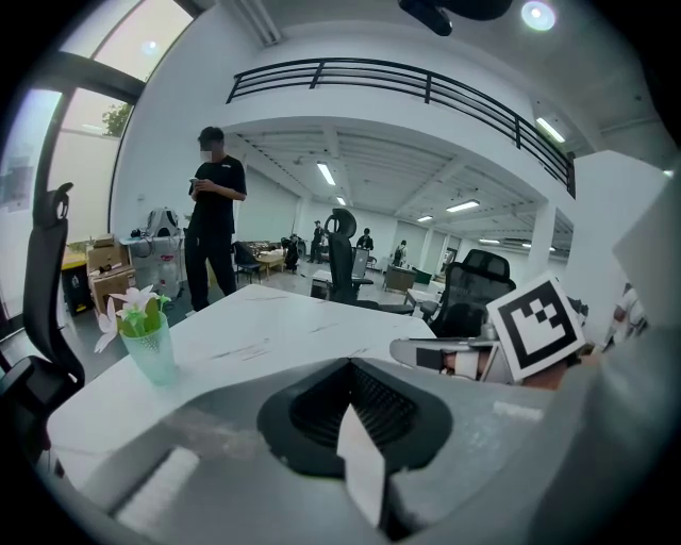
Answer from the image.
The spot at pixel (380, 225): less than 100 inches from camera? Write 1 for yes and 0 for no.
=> 0
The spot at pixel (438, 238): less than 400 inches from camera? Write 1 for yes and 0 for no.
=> 1
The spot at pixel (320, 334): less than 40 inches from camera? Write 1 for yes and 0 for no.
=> 1
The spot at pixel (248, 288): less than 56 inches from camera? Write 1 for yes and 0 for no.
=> 1
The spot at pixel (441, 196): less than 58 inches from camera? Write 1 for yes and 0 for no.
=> 0
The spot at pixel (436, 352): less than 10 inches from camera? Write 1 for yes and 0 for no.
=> 1
